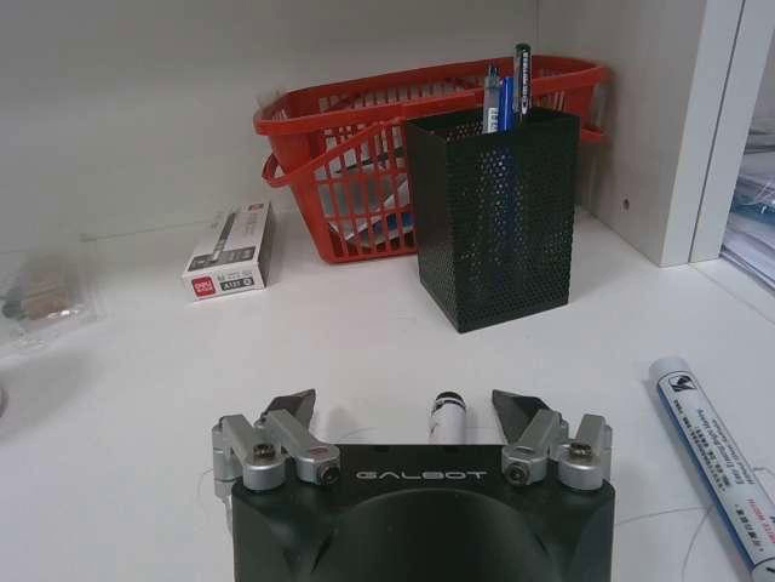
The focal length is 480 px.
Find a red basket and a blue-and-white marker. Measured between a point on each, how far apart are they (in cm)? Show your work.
Red basket: pixel (365, 146), depth ≈ 31.6 cm
Blue-and-white marker: pixel (715, 455), depth ≈ 16.8 cm
Gap in the image plane ≈ 20.3 cm
Depth gap = 31.6 - 16.8 = 14.8 cm
Total distance = √(gap in the image plane² + depth gap²) = √(20.3² + 14.8²) = 25.1 cm
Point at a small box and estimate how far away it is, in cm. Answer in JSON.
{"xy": [228, 249], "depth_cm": 37.7}
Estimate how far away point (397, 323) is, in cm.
29.3
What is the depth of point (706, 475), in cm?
16.7
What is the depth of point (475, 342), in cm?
26.6
